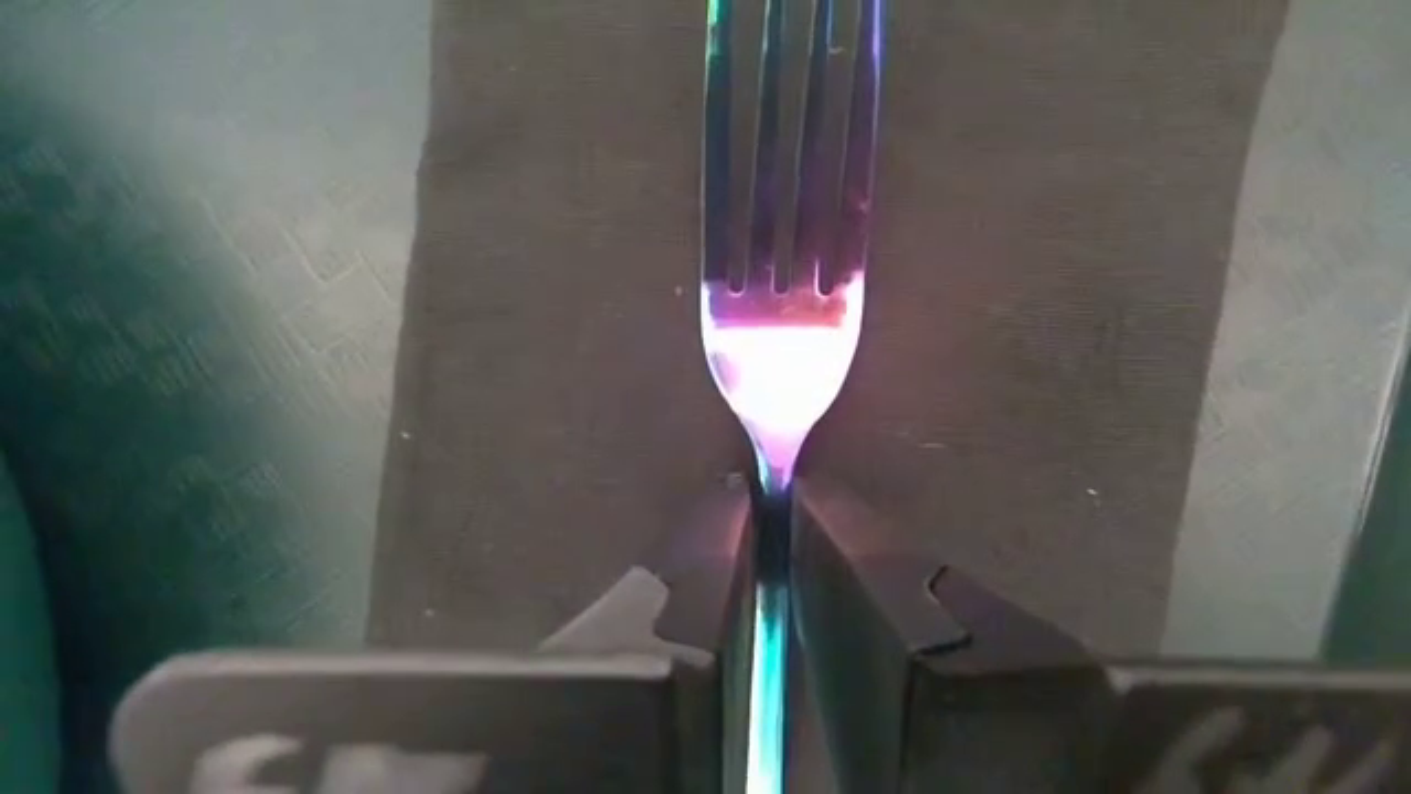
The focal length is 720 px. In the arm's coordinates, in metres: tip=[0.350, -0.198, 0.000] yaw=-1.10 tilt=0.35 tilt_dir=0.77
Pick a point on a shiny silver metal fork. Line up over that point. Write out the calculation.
Shiny silver metal fork: pixel (783, 358)
Going straight down, the gripper lands at: (773, 517)
Offset right in the picture ≈ 0.001 m
Offset up in the picture ≈ 0.024 m
Picture right, in the arm's axes = (cos(yaw), sin(yaw)) = (cos(-1.10), sin(-1.10)) = (0.454, -0.891)
Picture up, in the arm's axes = (-sin(yaw), cos(yaw)) = (0.891, 0.454)
Move = offset right · picture right + offset up · picture up = 0.001 · (0.454, -0.891) + 0.024 · (0.891, 0.454) = (0.022, 0.010) m
Goal = tip + move = (0.350, -0.198) + (0.022, 0.010) = (0.372, -0.188) m
Distance to move = √(0.022² + 0.010²) = 0.024 m
Lined up before the move (within 0.02 m)? 0.024 ≥ 0.02, so no
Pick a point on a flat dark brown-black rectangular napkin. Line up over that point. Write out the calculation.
Flat dark brown-black rectangular napkin: pixel (995, 331)
Going straight down, the gripper lands at: (773, 517)
Offset right in the picture ≈ 0.031 m
Offset up in the picture ≈ 0.028 m
Picture right, in the arm's axes = (cos(yaw), sin(yaw)) = (cos(-1.10), sin(-1.10)) = (0.454, -0.891)
Picture up, in the arm's axes = (-sin(yaw), cos(yaw)) = (0.891, 0.454)
Move = offset right · picture right + offset up · picture up = 0.031 · (0.454, -0.891) + 0.028 · (0.891, 0.454) = (0.039, -0.015) m
Goal = tip + move = (0.350, -0.198) + (0.039, -0.015) = (0.389, -0.213) m
Distance to move = √(0.039² + (-0.015)²) = 0.042 m
Lined up before the move (within 0.02 m)? 0.042 ≥ 0.02, so no
